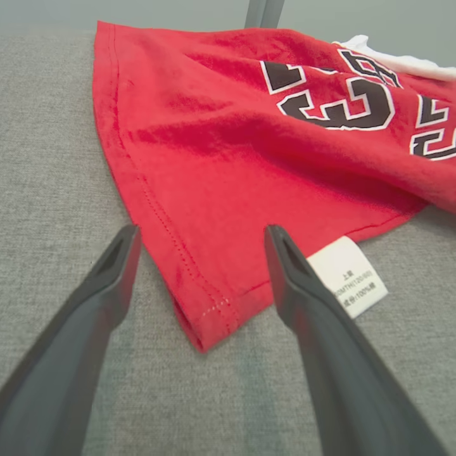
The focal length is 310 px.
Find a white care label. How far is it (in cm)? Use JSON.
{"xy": [341, 265], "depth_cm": 13.3}
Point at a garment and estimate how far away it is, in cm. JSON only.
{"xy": [265, 128], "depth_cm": 17.4}
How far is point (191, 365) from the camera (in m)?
0.112
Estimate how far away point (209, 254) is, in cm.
13.6
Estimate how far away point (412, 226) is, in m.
0.167
